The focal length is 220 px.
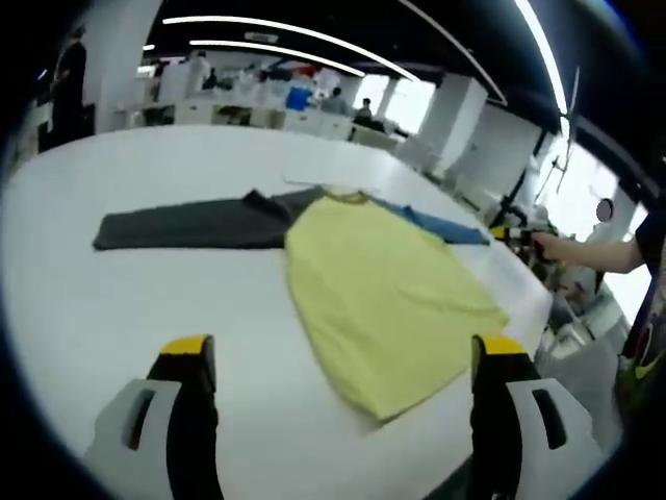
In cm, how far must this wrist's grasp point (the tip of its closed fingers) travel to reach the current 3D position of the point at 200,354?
7.9

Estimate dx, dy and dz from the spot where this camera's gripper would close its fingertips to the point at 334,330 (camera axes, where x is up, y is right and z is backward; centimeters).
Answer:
(-4.0, -0.5, -9.4)

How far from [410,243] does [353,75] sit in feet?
24.660

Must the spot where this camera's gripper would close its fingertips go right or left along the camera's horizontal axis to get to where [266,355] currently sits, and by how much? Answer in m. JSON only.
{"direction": "left", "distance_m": 0.066}

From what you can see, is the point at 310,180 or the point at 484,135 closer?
the point at 310,180

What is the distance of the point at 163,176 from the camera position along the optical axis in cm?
33.9

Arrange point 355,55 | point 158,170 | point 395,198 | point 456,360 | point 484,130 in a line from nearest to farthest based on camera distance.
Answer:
1. point 456,360
2. point 158,170
3. point 395,198
4. point 484,130
5. point 355,55

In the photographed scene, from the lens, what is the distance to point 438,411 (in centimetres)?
16.4

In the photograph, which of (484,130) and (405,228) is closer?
(405,228)

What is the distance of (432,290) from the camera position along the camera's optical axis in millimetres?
322

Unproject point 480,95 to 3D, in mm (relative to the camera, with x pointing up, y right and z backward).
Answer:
(3013, 2815, -3056)

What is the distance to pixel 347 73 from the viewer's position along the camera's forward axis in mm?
5535

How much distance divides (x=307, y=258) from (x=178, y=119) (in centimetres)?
225.4

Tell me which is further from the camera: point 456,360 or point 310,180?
point 310,180

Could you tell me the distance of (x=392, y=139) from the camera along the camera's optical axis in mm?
2608

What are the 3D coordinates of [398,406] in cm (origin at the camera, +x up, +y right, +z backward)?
(-15.5, 5.4, -16.3)

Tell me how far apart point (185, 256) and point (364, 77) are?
26.349ft

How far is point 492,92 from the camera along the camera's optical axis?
9.686 feet

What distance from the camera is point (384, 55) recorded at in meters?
3.961

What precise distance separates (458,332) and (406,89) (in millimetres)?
6620

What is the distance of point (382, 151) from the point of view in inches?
48.45

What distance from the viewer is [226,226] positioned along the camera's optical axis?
0.948 feet

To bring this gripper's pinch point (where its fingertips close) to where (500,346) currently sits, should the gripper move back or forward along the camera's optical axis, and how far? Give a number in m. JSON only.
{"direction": "back", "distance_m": 0.056}

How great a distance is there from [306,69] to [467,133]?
5.087 m

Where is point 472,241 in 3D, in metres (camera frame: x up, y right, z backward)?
(0.007, 0.380, -0.559)

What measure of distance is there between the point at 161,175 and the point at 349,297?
457 mm

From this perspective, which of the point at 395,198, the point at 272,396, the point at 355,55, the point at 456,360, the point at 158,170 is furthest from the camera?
the point at 355,55
